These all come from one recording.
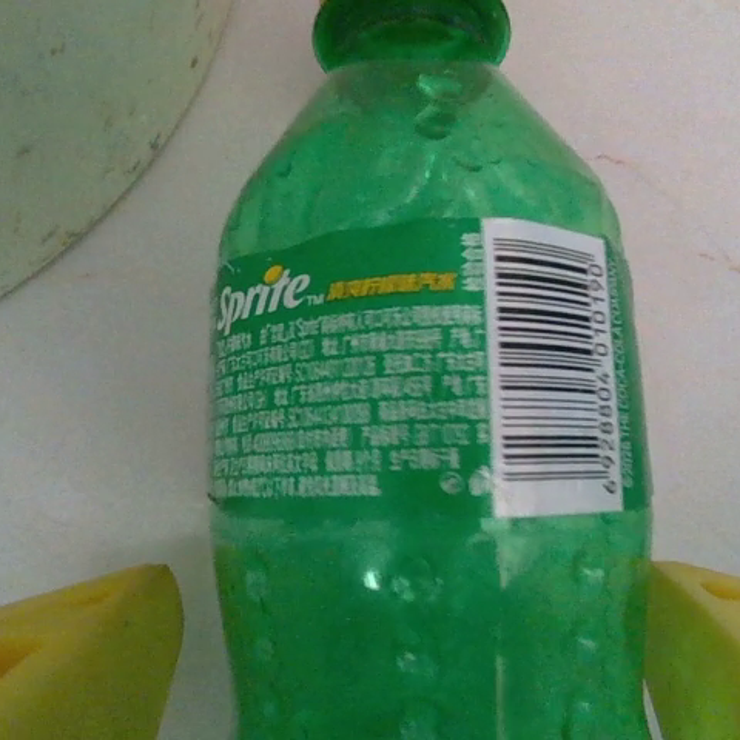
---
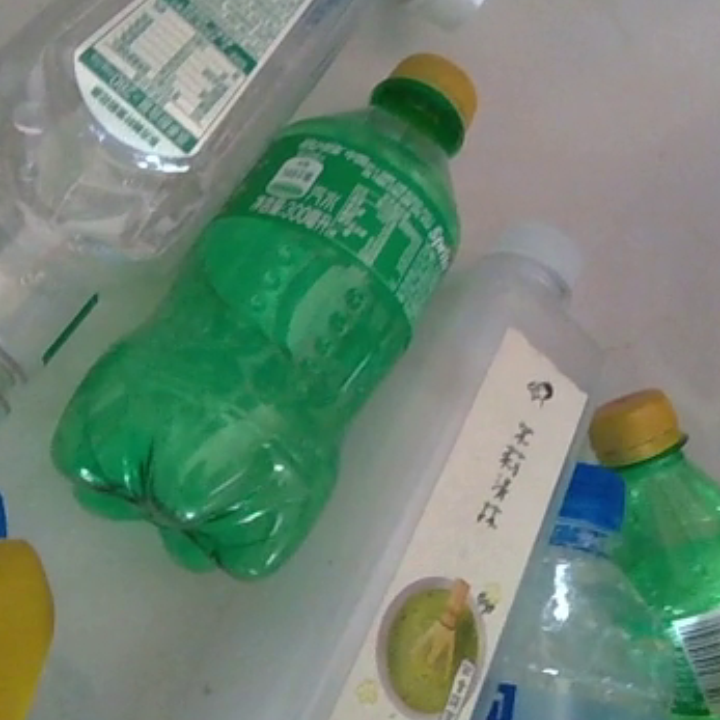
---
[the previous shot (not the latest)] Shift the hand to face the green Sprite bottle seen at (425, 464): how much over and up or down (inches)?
0.1 inches right, then 1.4 inches up.
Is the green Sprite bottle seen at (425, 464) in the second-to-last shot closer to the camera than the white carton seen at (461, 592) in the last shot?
Yep.
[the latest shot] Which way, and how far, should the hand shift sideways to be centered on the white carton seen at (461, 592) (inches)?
0.1 inches right.
